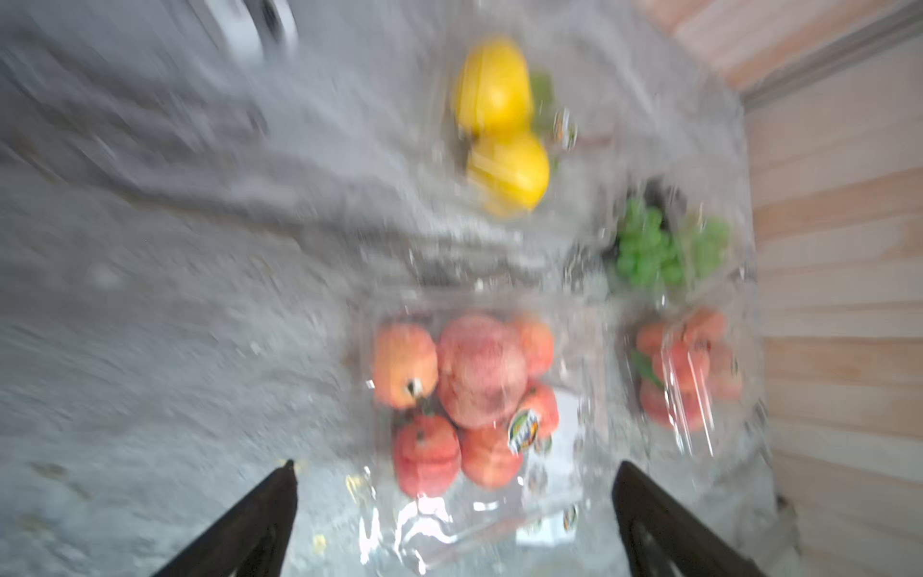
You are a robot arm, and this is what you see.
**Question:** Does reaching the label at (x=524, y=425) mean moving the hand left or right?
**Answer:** right

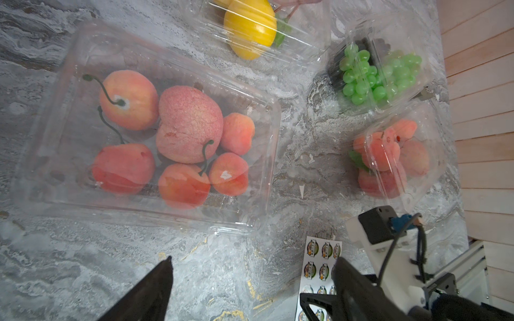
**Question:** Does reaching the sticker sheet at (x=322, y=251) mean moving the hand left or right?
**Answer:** right

